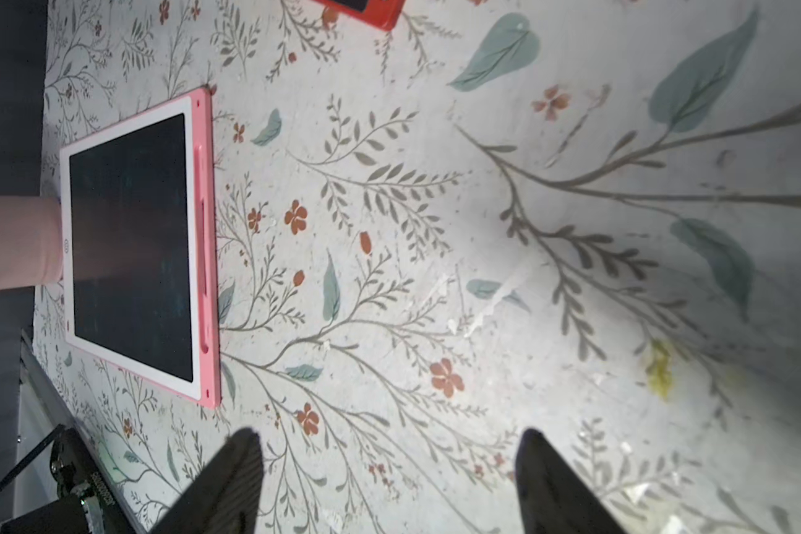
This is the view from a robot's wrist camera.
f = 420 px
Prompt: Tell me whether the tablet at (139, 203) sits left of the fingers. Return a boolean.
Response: True

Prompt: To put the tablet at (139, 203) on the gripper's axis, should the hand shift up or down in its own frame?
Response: It's down.

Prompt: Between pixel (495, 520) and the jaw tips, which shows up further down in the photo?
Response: Pixel (495, 520) is further down in the photo.

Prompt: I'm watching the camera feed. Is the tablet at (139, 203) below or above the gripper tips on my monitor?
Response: In the camera image, the tablet at (139, 203) is above the gripper tips.

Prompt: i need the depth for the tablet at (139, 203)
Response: That's 12.4 inches.

